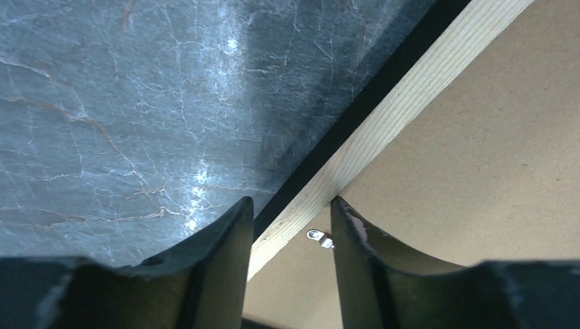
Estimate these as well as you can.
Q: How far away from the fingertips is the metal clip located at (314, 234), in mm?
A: about 36 mm
